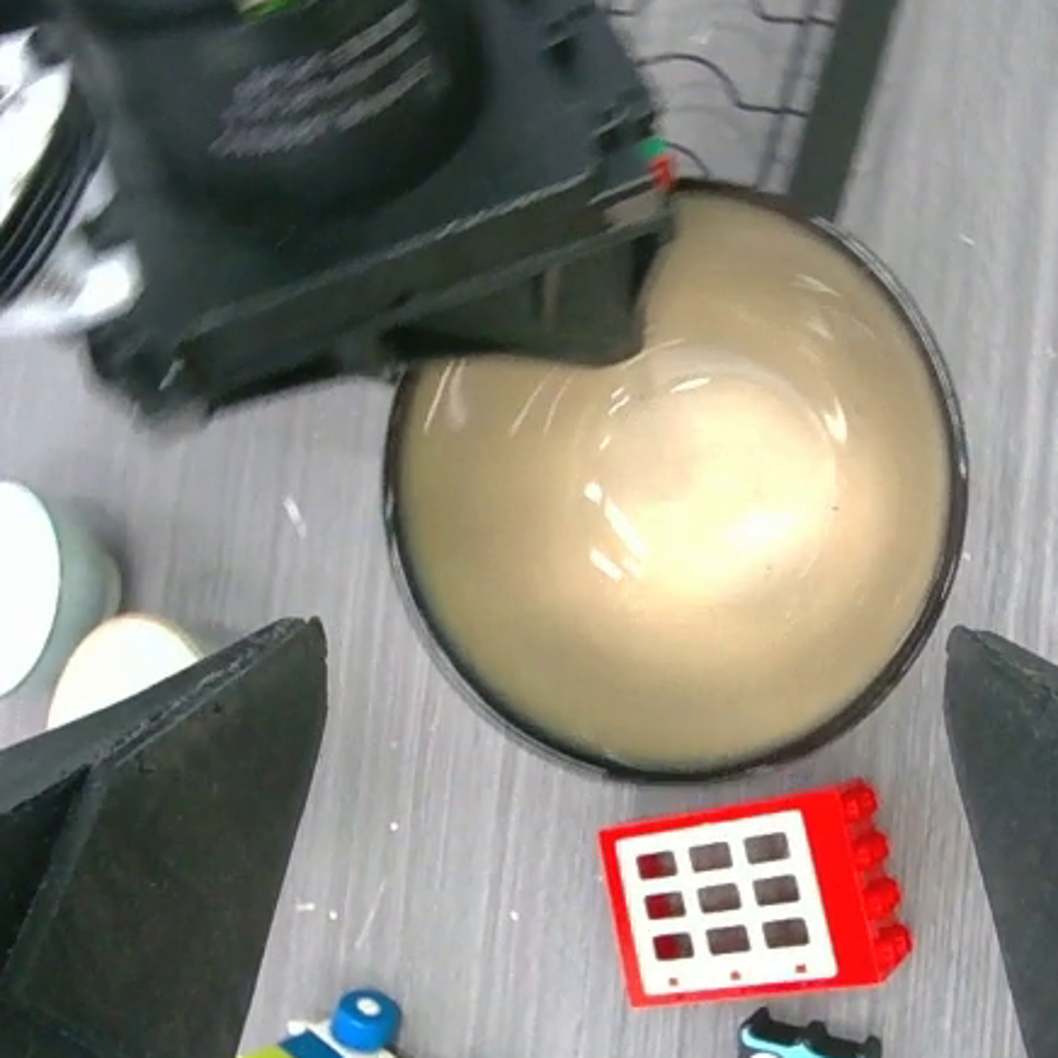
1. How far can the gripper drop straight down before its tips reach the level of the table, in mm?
247 mm
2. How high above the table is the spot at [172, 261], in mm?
280 mm
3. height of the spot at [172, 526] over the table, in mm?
0 mm
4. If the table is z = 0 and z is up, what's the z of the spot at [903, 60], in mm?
0 mm
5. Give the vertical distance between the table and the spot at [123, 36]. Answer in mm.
304 mm
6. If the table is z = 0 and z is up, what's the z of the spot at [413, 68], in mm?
277 mm
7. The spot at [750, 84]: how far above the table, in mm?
22 mm
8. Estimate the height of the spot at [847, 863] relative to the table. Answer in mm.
30 mm
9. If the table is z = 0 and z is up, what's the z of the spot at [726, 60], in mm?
22 mm
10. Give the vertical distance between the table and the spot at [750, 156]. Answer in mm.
21 mm
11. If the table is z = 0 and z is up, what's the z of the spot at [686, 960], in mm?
32 mm
